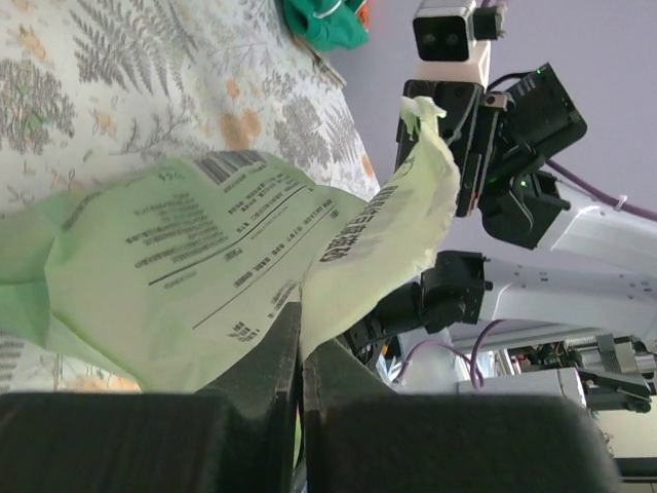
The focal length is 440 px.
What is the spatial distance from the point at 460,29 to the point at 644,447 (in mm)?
5422

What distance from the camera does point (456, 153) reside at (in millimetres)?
339

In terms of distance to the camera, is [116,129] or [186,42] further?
[186,42]

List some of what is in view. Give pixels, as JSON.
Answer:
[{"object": "bag", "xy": [179, 262]}]

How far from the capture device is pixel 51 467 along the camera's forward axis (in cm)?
2.9

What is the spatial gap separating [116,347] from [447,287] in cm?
39.8

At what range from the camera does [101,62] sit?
0.308 metres

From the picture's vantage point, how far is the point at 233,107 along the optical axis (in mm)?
444

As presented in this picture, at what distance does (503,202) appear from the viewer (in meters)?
0.418

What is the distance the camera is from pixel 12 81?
0.805 ft

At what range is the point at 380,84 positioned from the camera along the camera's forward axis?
31.10 inches

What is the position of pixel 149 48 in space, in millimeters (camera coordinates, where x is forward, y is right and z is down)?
(357, -148, -163)

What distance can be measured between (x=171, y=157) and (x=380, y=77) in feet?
1.774

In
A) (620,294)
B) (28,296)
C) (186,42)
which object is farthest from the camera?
(620,294)

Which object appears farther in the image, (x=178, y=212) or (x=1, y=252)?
(x=178, y=212)

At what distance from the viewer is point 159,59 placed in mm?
365

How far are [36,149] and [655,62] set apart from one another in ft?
2.603

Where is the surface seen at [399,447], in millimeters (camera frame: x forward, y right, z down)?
(31, 5, 14)
